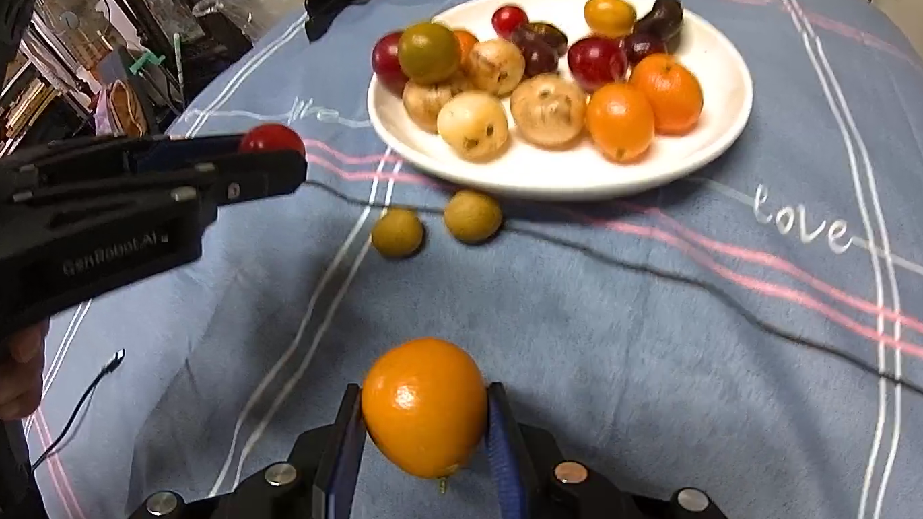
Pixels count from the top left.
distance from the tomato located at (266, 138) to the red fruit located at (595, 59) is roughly 8 in
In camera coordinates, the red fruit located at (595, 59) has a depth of 8 in.
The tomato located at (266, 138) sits 6 in from the camera.
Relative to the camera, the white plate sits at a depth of 8 in.
